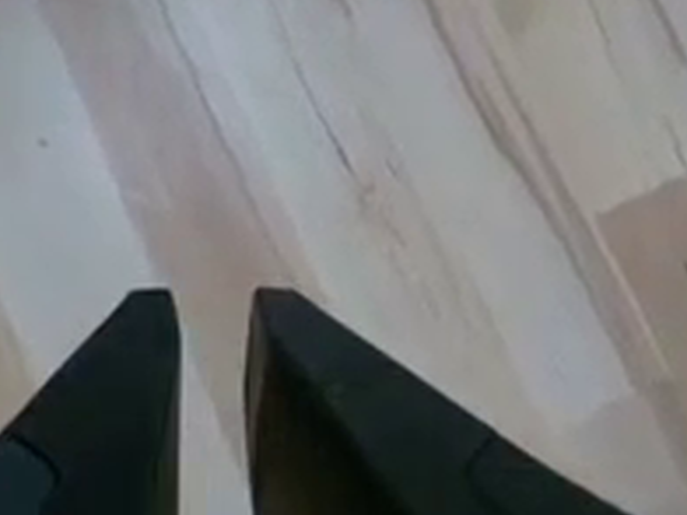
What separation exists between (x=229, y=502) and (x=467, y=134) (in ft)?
0.425

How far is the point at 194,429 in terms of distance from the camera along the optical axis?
0.325 metres

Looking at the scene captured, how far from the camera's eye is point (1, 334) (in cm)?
31.2

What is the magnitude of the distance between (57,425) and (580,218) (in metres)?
0.302

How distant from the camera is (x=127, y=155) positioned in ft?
1.072

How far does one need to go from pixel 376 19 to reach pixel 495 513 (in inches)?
11.67

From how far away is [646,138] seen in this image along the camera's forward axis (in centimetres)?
37.2

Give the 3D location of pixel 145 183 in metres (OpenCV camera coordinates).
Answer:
(-0.058, -0.021, 0.328)

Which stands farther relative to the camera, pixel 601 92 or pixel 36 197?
pixel 601 92

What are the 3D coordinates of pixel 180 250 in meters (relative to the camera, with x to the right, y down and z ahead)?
(-0.048, -0.002, 0.329)

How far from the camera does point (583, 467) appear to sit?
0.356 meters

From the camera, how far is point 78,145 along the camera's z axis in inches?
12.71

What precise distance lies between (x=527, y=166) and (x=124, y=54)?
0.126 meters

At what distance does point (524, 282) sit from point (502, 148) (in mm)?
40

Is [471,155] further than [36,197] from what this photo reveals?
Yes

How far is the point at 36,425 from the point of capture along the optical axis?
0.075m

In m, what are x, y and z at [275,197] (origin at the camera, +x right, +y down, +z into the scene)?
(-0.021, -0.018, 0.338)

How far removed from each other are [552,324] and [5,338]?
0.525 feet

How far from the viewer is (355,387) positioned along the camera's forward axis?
8.5 cm

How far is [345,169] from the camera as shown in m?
0.345
